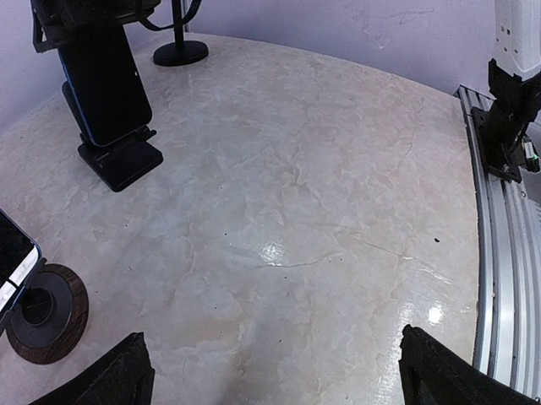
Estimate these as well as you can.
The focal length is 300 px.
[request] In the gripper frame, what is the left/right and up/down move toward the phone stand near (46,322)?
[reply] Left 0.184 m and down 0.080 m.
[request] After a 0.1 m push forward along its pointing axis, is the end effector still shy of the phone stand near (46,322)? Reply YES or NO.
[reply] NO.
